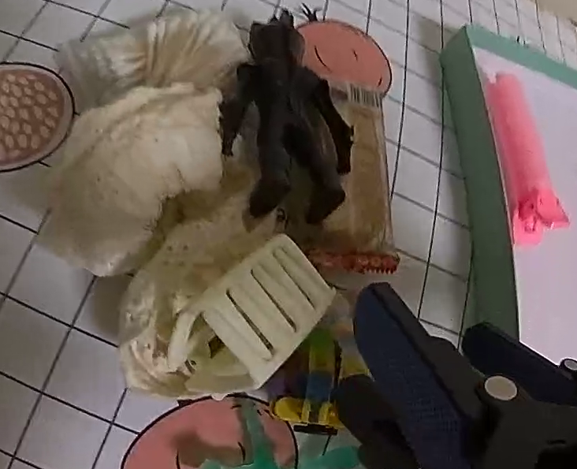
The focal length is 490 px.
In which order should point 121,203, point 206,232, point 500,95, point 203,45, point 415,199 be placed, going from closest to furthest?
point 121,203 → point 206,232 → point 203,45 → point 415,199 → point 500,95

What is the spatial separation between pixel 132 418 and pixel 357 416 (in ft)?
0.279

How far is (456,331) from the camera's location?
0.783 ft

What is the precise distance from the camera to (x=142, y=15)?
22.8 cm

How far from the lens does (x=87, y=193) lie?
13.7 cm

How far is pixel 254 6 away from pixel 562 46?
12.31 inches

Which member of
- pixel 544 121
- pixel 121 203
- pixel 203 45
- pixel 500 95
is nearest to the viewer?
pixel 121 203

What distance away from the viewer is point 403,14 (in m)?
0.303

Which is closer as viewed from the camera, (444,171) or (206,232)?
(206,232)

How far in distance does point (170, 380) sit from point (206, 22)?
153 millimetres

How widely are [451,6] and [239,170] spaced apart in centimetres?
25.4

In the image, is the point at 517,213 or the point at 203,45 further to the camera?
the point at 517,213

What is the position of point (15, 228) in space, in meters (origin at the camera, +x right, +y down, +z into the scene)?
(-0.110, 0.000, 0.174)

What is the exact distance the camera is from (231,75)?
19.7 cm

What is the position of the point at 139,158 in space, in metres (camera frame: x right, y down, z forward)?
(-0.045, -0.023, 0.141)

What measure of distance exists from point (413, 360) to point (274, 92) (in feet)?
0.443

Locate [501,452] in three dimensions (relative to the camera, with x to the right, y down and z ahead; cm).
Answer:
(3.7, 3.7, 7.0)

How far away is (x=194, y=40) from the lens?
0.646 ft

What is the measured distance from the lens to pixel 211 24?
0.666ft

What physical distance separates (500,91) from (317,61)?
0.403ft

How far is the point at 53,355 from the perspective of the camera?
0.548 feet

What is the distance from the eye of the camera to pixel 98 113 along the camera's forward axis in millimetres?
138

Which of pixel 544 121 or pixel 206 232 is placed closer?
pixel 206 232
